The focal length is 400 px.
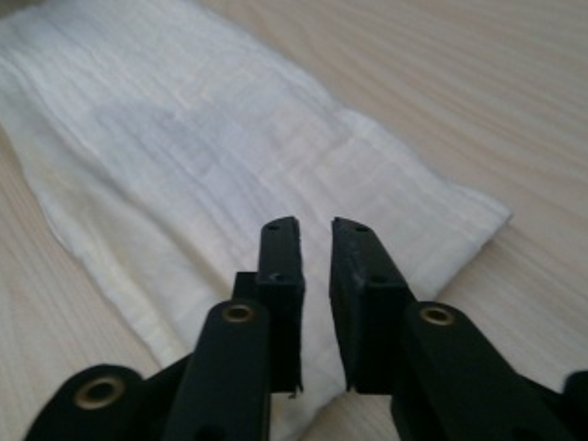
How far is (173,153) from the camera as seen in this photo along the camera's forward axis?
19.0 cm

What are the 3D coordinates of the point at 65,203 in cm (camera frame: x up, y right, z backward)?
(0.8, -10.6, -18.0)

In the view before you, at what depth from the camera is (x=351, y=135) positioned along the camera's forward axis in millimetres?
183

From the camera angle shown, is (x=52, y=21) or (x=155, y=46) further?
(x=52, y=21)

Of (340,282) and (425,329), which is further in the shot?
(340,282)

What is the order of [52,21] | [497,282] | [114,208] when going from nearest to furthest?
[497,282]
[114,208]
[52,21]

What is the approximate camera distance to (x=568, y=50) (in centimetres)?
20.5

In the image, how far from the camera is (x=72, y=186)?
0.605 ft

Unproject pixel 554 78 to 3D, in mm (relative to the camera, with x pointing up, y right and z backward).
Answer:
(68, 124, -196)

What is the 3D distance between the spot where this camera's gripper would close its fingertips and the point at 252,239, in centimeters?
5.3

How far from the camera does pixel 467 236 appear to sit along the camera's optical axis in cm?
14.3

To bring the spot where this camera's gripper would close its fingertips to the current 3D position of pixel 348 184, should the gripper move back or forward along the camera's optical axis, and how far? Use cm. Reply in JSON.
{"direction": "forward", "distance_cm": 5.8}

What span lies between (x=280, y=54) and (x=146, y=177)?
0.102 metres

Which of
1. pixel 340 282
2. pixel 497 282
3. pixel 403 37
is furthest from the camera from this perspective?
pixel 403 37

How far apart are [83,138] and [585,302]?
0.746ft

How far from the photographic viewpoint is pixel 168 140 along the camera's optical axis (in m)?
0.195

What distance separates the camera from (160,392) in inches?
2.39

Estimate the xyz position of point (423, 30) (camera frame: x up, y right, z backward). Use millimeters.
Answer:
(104, 71, -221)

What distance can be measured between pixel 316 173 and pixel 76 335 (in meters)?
0.116

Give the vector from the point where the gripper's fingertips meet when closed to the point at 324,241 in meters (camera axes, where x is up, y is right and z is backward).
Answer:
(-0.002, 0.009, -0.042)

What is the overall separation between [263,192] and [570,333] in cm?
12.2

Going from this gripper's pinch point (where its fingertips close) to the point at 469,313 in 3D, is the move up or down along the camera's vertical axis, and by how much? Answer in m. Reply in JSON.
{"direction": "down", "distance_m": 0.026}

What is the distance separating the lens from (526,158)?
0.174 meters

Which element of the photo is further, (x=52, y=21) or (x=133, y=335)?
(x=52, y=21)

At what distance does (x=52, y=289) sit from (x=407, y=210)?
147 millimetres

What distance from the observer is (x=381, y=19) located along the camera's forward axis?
0.229m

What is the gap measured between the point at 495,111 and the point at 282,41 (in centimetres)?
11.8
